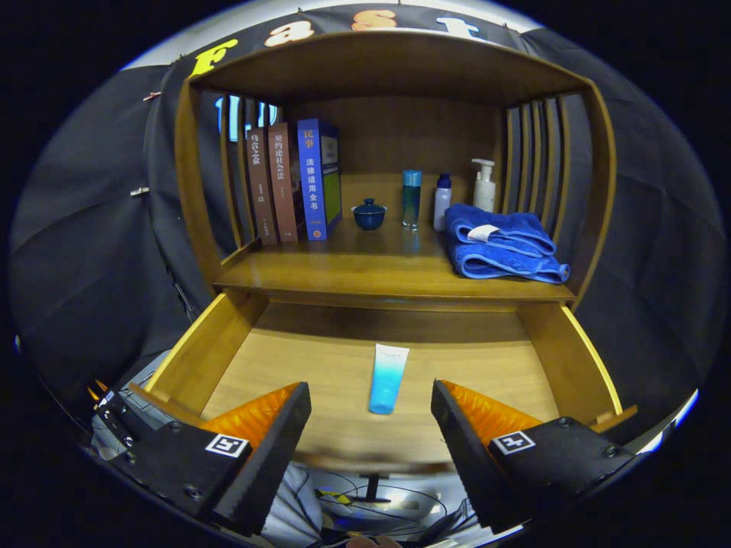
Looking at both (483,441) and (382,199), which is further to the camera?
(382,199)

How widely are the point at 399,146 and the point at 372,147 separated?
0.218 ft

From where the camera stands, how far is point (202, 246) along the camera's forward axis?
311 millimetres

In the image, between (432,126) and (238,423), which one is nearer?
(238,423)

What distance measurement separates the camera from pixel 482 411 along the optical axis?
0.094 meters

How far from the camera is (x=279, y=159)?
391mm

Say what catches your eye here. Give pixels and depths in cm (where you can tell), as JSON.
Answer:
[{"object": "small blue lidded cup", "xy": [369, 214], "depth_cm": 51.7}, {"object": "blue bottle", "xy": [411, 198], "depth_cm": 52.2}, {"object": "folded blue towel", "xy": [499, 242], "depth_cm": 36.2}, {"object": "blue-and-white tube", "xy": [387, 378]}, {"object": "wooden drawer", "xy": [206, 354]}, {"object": "white bottle", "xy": [442, 200], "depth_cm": 52.2}]

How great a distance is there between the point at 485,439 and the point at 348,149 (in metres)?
0.668

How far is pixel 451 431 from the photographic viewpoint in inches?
3.66

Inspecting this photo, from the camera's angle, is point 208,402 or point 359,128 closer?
point 208,402

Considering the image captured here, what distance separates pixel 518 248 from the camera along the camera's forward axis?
13.90 inches

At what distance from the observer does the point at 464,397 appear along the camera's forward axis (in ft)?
0.367

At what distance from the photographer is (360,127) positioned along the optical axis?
20.66 inches

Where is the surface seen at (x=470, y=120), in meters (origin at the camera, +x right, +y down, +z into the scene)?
(0.257, -0.447, 0.471)

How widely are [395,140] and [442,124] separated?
0.130m

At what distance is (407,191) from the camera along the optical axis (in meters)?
0.514

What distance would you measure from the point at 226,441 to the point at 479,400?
12.0 centimetres

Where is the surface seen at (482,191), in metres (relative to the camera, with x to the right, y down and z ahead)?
(0.264, -0.219, 0.497)
